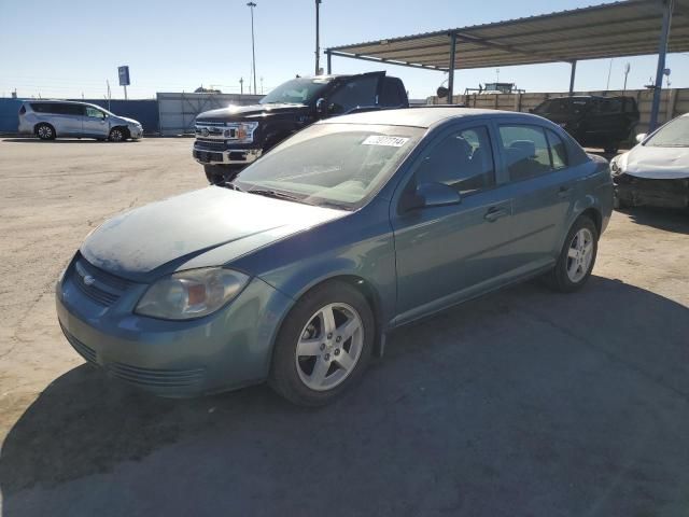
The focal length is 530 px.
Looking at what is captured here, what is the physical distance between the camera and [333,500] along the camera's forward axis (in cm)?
229

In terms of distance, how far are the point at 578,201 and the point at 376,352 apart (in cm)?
248

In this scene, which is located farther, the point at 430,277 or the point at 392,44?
the point at 392,44

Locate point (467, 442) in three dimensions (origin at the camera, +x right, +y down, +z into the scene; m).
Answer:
(0.62, 0.92, 2.68)

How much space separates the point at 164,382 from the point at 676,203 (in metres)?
7.21

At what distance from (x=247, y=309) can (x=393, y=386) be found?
112cm

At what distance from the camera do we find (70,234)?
652 centimetres

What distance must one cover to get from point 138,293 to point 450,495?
171 cm

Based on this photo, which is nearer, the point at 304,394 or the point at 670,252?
the point at 304,394

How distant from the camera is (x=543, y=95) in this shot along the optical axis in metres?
22.8

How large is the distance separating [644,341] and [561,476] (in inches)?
73.3

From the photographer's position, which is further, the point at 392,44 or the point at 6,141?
the point at 6,141

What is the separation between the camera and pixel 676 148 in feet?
25.8

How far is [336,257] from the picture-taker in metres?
2.86

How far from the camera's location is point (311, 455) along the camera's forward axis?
258 centimetres

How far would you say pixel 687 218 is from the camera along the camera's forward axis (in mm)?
8047

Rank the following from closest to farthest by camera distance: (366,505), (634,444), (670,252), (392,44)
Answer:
(366,505)
(634,444)
(670,252)
(392,44)

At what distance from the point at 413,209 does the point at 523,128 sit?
164 centimetres

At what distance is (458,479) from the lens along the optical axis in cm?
241

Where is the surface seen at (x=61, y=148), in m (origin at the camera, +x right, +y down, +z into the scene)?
(-10.45, -4.08, 19.72)

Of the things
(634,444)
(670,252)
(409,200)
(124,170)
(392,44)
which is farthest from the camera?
(392,44)

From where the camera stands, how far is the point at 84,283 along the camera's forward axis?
2863 mm

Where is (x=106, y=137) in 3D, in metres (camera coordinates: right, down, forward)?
(-10.80, -5.49, 24.16)
